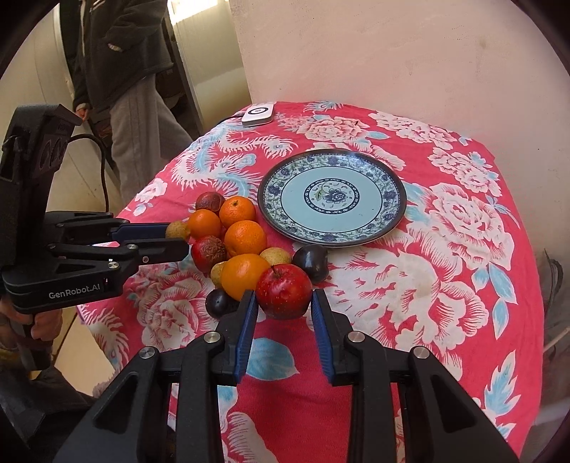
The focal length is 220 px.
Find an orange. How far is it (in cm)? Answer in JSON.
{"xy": [242, 272], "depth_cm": 13.6}
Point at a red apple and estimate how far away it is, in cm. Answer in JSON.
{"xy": [284, 290], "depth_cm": 10.8}
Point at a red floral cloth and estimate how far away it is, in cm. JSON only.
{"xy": [450, 283], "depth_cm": 14.1}
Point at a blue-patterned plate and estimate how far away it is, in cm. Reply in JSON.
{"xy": [333, 198], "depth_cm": 21.5}
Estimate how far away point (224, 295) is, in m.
0.143
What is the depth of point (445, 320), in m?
0.125
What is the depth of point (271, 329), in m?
0.145
